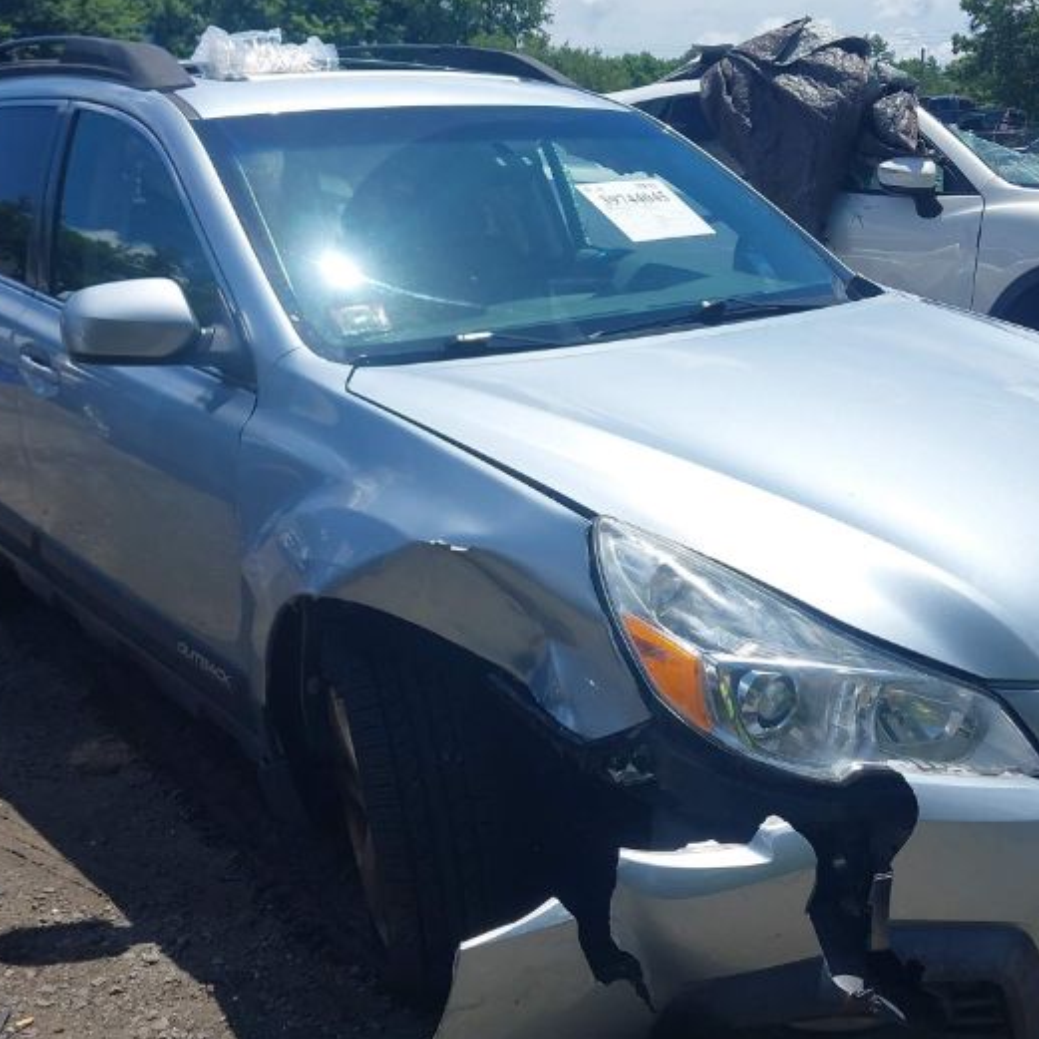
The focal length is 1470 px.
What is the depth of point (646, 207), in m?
3.764
